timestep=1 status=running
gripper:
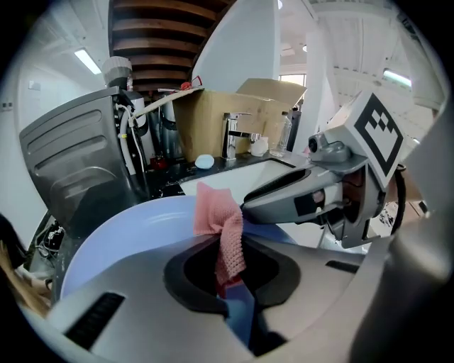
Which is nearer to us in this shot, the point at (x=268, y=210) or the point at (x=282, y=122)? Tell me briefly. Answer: The nearer one is the point at (x=268, y=210).
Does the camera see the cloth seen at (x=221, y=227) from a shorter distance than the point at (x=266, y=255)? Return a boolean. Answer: false
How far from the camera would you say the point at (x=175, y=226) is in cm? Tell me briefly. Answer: That's 13.6 centimeters.
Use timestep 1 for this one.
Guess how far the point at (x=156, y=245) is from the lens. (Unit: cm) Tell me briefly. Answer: Approximately 11.5 centimeters.
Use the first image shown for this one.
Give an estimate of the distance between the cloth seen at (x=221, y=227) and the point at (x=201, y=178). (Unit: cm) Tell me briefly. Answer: I'd say 22.3 centimeters.
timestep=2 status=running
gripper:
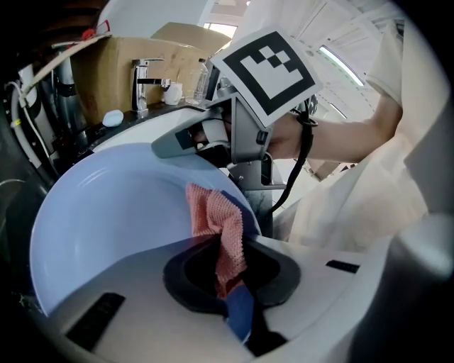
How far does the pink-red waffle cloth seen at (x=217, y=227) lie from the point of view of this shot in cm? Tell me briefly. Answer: Close to 10.0 centimeters.
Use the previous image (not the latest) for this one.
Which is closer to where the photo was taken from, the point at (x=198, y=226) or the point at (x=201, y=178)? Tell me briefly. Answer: Looks like the point at (x=198, y=226).
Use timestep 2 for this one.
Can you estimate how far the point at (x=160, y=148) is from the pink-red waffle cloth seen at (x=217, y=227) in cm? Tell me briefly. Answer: That's roughly 11.4 centimeters.
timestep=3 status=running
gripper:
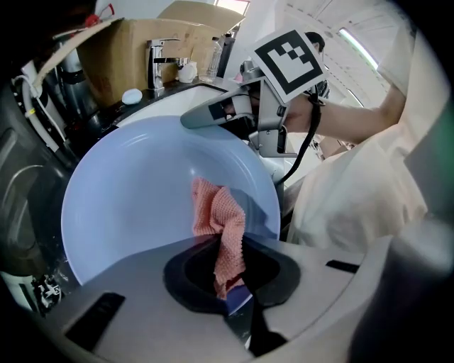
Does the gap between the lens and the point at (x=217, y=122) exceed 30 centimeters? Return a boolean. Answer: false
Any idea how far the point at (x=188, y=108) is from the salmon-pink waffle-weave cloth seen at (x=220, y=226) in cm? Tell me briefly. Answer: Roughly 50.8 centimeters.
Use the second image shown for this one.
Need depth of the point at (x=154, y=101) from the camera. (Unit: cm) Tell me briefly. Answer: Around 33.2 centimeters.
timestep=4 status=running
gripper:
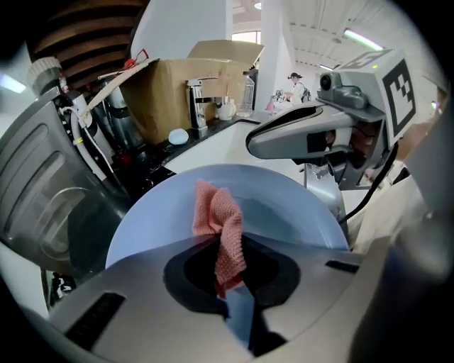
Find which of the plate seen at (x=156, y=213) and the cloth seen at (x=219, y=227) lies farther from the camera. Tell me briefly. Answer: That's the plate.
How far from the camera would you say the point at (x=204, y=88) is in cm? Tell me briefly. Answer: 32.2 centimeters or so.
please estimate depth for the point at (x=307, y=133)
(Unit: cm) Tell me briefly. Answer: It's 7.3 centimeters away.
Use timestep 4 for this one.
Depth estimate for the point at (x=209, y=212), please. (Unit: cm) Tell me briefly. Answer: That's 10.8 centimeters.
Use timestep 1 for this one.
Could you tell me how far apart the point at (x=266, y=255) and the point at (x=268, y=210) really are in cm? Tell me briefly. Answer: The distance is about 5.1 centimeters.
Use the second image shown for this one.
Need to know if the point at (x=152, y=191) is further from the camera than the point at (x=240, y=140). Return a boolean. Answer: true
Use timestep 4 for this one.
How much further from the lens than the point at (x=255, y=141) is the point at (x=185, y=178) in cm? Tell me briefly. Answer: That's about 3.9 centimeters.
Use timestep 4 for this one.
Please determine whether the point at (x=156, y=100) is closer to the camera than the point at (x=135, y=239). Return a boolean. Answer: false
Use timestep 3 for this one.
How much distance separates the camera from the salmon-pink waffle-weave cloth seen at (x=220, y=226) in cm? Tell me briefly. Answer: Looks like 10.4 centimeters.
